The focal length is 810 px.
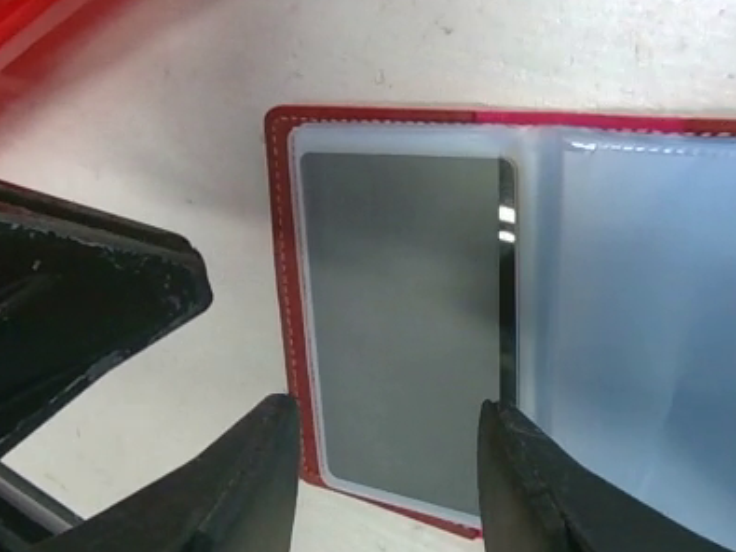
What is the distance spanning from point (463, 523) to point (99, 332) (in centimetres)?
10.1

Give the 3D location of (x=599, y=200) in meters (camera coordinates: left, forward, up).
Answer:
(-0.044, 0.154, 0.014)

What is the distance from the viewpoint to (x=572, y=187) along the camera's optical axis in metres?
0.157

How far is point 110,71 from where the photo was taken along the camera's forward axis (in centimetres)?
23.6

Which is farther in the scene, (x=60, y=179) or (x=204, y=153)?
(x=60, y=179)

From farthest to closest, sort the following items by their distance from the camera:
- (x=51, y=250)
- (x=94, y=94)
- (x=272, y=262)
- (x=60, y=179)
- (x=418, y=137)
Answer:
(x=60, y=179) → (x=94, y=94) → (x=272, y=262) → (x=418, y=137) → (x=51, y=250)

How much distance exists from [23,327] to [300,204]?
7.6 cm

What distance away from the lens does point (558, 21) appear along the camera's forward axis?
0.513ft

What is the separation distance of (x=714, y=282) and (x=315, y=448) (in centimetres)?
12.2

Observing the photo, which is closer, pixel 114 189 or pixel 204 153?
pixel 204 153

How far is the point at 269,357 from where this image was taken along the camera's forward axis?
0.758ft

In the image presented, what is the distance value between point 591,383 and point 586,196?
40 mm

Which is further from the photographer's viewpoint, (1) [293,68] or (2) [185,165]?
(2) [185,165]

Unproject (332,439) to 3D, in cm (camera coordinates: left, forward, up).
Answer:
(1.0, 22.5, -4.6)

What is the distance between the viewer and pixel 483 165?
0.554 feet

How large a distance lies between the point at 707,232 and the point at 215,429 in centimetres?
16.6

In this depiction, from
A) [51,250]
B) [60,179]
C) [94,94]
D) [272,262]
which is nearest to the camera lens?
[51,250]

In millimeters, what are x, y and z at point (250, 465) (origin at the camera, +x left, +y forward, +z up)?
(15, 105, -25)

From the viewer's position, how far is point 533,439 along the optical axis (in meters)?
0.116

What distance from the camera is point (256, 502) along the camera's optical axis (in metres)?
0.100

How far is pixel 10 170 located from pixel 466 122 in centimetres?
17.8

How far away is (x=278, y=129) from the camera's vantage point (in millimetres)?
204

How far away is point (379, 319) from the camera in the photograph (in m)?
0.202
